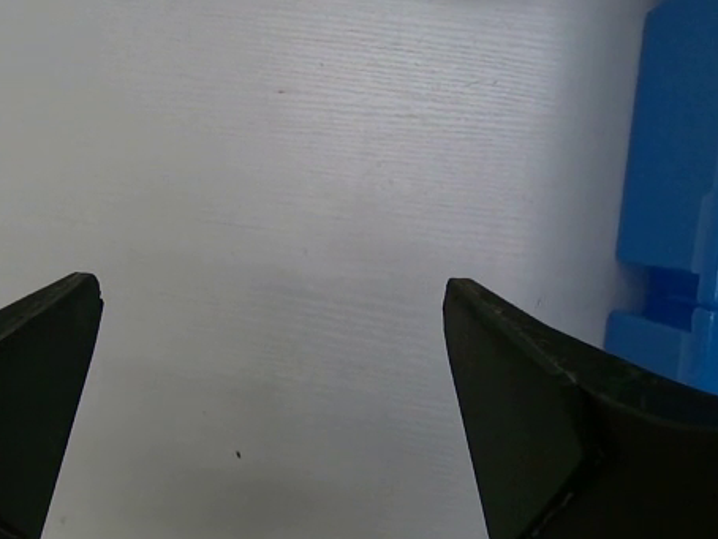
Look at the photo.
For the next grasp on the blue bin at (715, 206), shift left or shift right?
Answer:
right
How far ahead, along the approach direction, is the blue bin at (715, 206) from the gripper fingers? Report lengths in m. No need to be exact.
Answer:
Approx. 0.06 metres.
